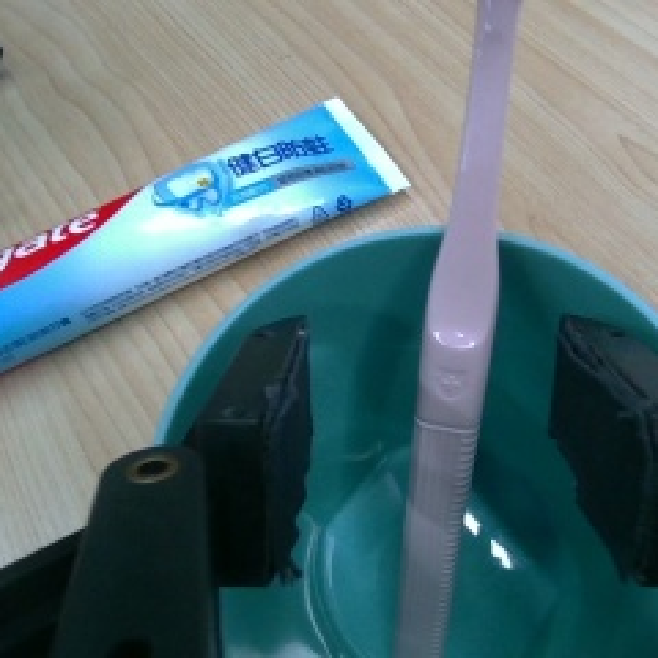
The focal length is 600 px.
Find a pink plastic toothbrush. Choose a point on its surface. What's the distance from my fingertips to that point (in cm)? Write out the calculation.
Where the fingertips would meet: at (430, 363), depth ≈ 11.2 cm
Pink plastic toothbrush: at (459, 330), depth ≈ 10.2 cm
Ahead = object depth - fingertip depth = 10.2 - 11.2 = -1.0 cm
Right of the fingertips ≈ 0.4 cm
Down from the fingertips ≈ -0.6 cm
Distance = √(ahead² + right² + down²) = √((-1.0)² + 0.4² + (-0.6)²) = 1.2 cm
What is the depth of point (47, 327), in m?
0.204
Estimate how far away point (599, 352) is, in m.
0.084
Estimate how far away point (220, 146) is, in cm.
26.5
